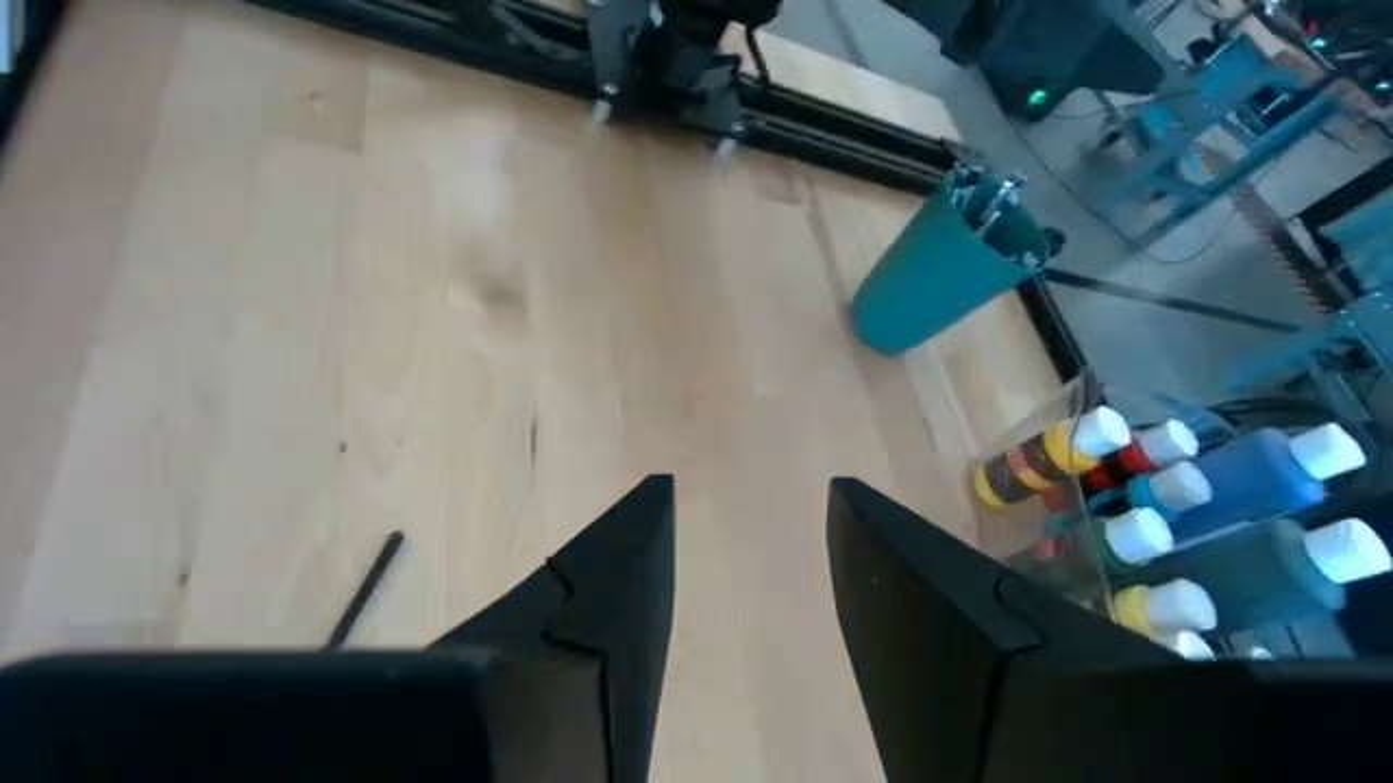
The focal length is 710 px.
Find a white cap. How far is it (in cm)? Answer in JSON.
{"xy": [1346, 551], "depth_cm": 34.9}
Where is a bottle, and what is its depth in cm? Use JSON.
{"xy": [1061, 453], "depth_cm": 43.8}
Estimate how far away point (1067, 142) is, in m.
3.464
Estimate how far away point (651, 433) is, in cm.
39.6
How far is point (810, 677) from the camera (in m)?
0.362
